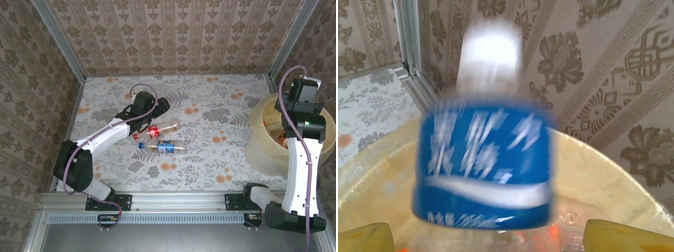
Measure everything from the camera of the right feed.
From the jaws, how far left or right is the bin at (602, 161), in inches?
Best guess: 4.0 inches right.

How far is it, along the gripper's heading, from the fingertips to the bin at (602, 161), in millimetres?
About 102 millimetres, forward only.

